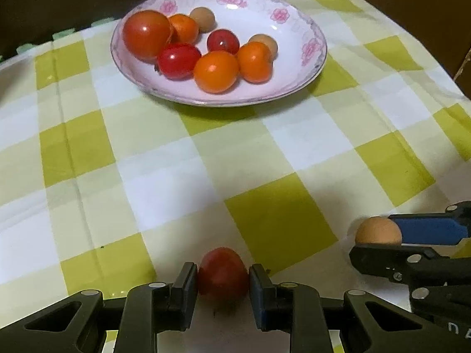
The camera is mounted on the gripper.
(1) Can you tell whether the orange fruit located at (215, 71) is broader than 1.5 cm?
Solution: yes
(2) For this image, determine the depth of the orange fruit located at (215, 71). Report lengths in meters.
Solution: 0.208 m
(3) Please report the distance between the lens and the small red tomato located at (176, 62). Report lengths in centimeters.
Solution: 21.4 cm
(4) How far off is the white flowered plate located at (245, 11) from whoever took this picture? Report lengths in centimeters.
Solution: 27.3 cm
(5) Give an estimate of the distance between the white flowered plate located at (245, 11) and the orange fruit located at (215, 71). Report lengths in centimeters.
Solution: 12.2 cm
